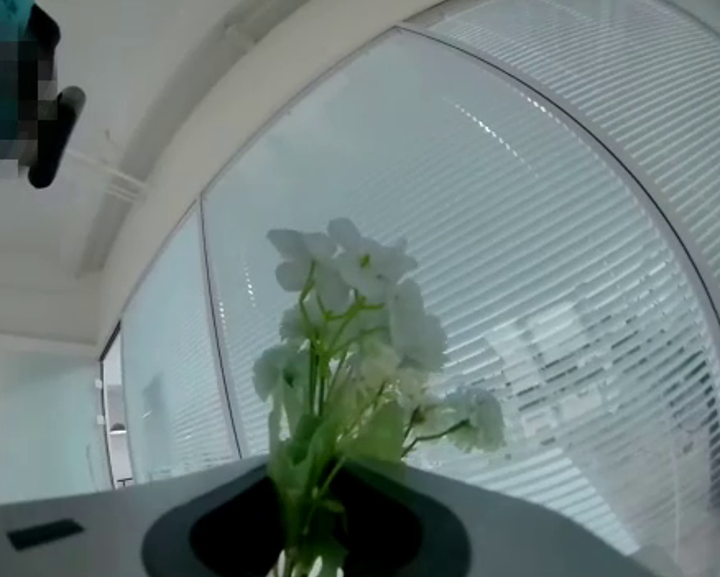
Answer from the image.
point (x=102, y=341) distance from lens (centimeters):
135.0
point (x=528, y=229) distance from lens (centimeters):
42.2
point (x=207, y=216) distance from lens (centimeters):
95.6
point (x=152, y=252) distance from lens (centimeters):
111.7
